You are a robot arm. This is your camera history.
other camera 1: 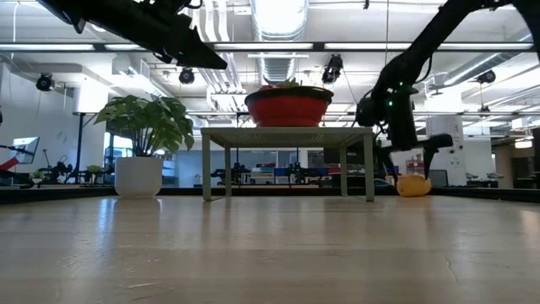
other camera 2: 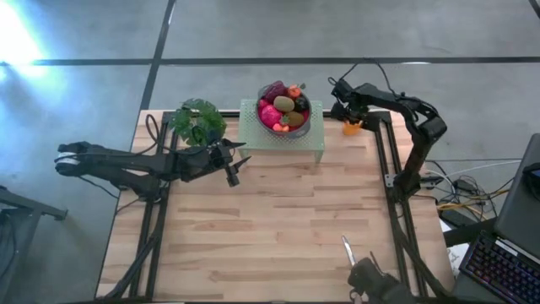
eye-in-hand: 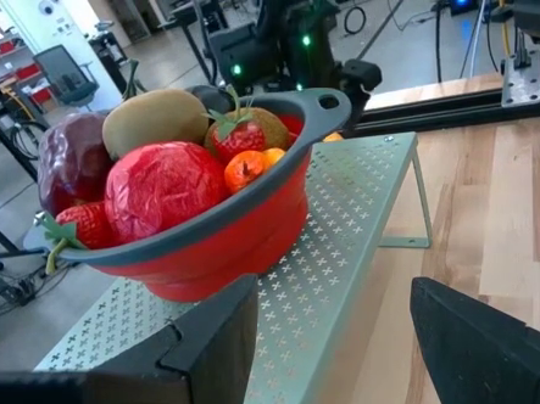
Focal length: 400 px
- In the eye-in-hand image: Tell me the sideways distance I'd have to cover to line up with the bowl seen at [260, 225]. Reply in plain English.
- Maybe 34 mm left.
